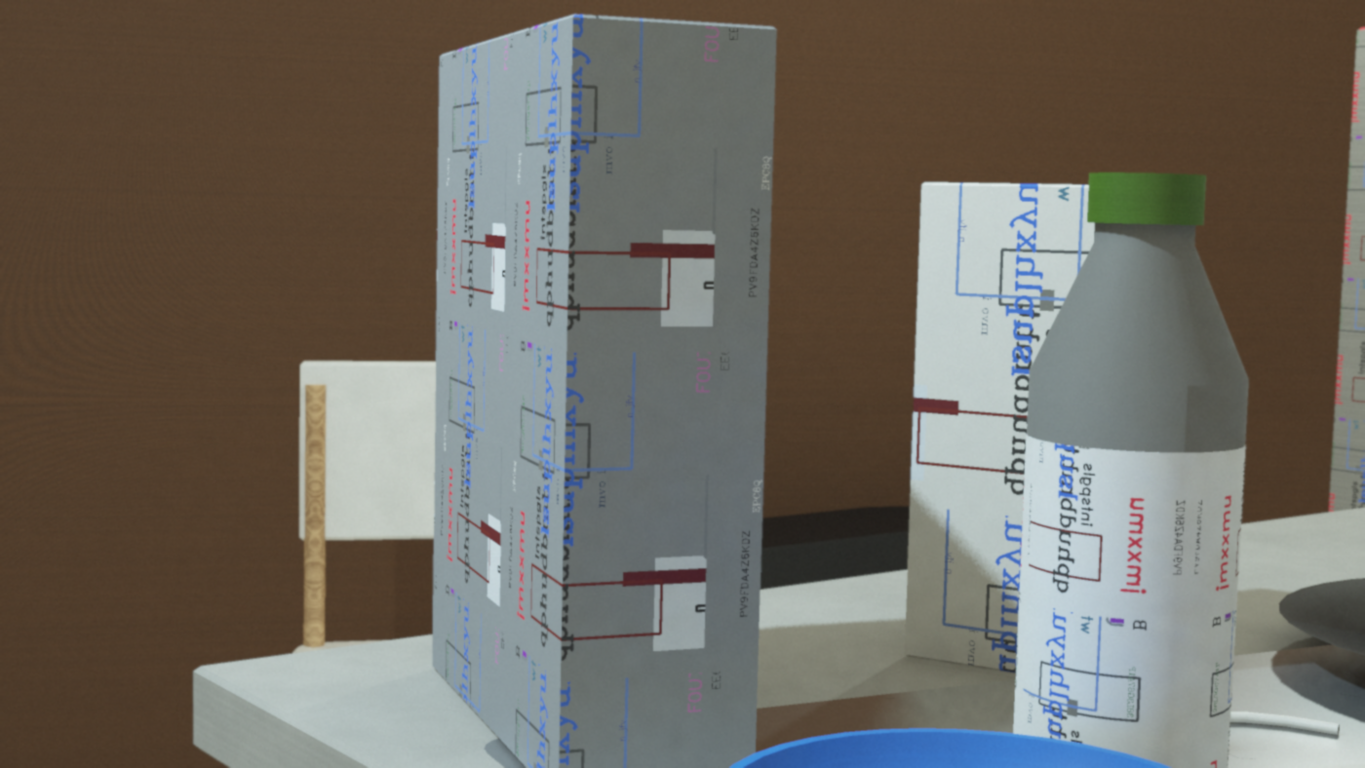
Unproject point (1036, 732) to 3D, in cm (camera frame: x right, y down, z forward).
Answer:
(9.4, 9.2, 48.6)

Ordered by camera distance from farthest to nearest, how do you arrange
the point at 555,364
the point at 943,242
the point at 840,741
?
the point at 943,242, the point at 555,364, the point at 840,741

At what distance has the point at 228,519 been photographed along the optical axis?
3.17 metres

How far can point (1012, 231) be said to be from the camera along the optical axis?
0.64 m

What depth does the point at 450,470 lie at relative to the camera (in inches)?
24.15

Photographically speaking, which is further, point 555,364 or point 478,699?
point 478,699

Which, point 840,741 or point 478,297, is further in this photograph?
point 478,297

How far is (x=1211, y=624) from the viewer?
0.47 meters

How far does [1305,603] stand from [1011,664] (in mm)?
139

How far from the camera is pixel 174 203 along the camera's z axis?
3098 mm

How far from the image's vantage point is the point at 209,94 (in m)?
3.09

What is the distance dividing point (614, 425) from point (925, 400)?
0.20 metres

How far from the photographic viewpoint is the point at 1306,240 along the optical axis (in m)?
3.59

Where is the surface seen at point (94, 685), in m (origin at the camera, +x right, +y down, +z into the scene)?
(-1.007, 0.516, 3.146)

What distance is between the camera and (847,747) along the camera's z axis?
0.47 m

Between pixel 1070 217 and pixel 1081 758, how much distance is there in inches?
9.09

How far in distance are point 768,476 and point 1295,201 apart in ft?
3.85
